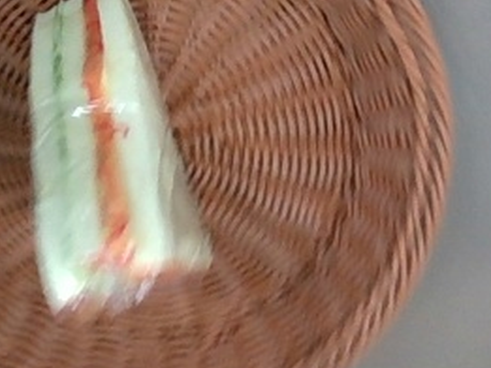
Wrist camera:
Input: quick one: x, y, z of the sandwich from the camera in centimetres? axes x right, y down, z forward.
Output: (-4.6, -1.5, 28.7)
